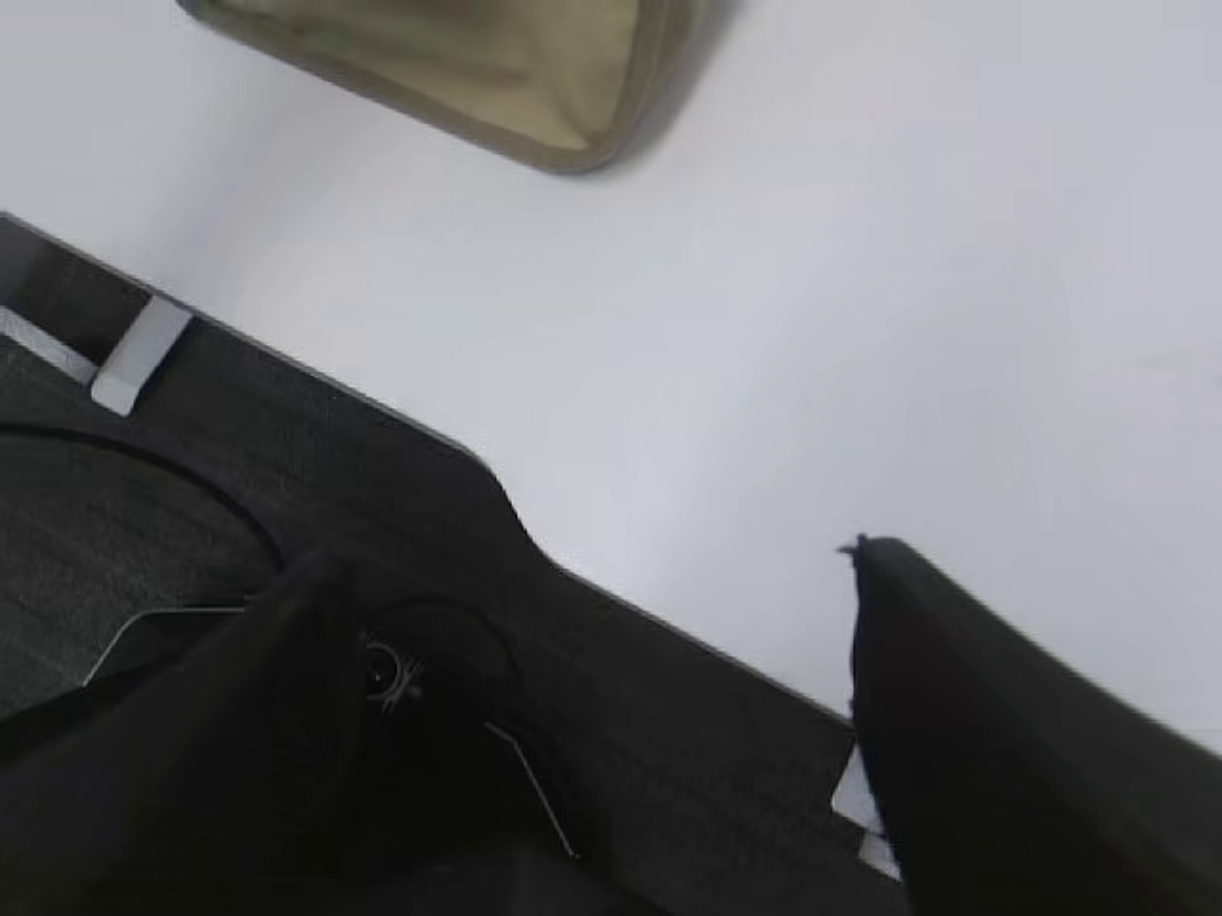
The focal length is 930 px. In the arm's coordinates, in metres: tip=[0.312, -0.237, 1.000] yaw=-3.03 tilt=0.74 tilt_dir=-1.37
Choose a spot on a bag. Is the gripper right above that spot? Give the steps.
Bag: at (545, 81)
Spot straight below the gripper: (663, 711)
Error right in the picture ≈ -0.036 m
Error up in the picture ≈ 0.237 m
Picture right, in the arm's axes = (cos(yaw), sin(yaw)) = (cos(-3.03), sin(-3.03)) = (-0.994, -0.111)
Picture up, in the arm's axes = (-sin(yaw), cos(yaw)) = (0.111, -0.994)
Move = error right × picture right + error up × picture up = -0.036 × (-0.994, -0.111) + 0.237 × (0.111, -0.994) = (0.062, -0.232) m
New position = tip + move = (0.312, -0.237) + (0.062, -0.232) = (0.374, -0.469) m
Distance to move = √(0.062² + (-0.232)²) = 0.240 m
Lined up (within 0.02 m)? 0.240 ≥ 0.02, so no
